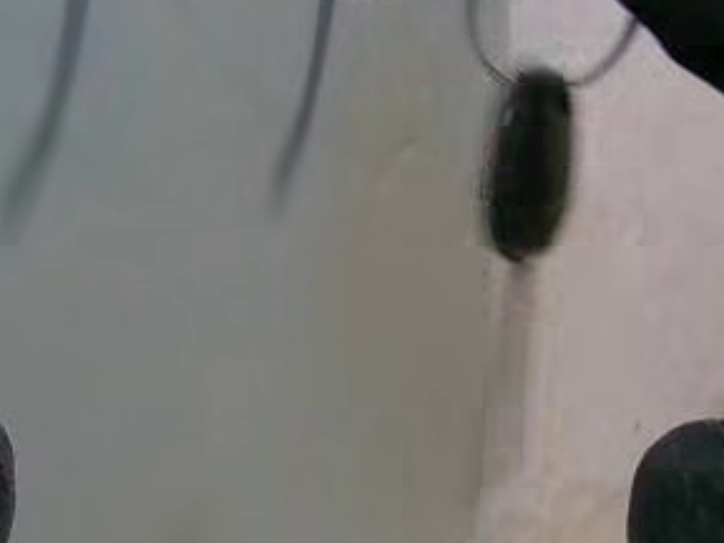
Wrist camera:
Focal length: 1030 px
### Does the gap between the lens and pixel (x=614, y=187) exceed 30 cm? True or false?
true

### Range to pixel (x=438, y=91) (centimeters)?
26.5 cm.

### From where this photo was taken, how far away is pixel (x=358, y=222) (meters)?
It's 0.250 m away.

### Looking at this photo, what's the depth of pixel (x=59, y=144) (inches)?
Roughly 7.2 in.

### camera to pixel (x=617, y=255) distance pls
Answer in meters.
Around 0.367 m.

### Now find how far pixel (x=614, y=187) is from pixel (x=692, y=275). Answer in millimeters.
82 mm or so.

